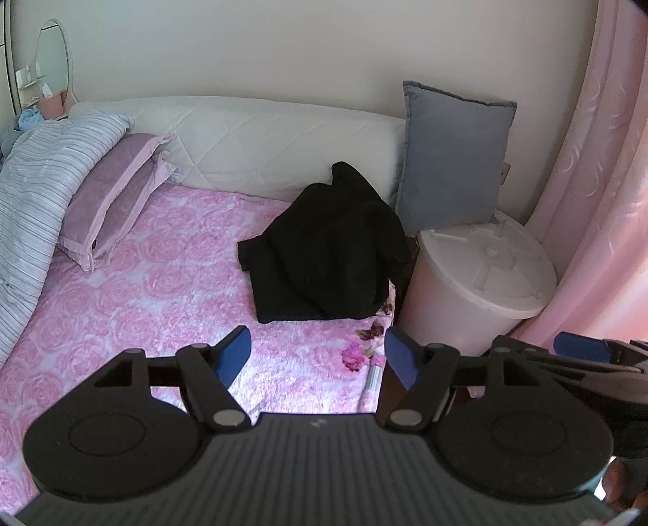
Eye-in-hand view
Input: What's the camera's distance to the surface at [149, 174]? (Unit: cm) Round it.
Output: 84
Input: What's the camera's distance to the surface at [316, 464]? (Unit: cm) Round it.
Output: 5
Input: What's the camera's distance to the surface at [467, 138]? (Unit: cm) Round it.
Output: 71
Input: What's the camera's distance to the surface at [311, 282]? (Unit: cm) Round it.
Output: 62
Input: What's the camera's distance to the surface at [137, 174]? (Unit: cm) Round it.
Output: 81
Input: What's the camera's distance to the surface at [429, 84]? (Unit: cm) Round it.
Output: 77
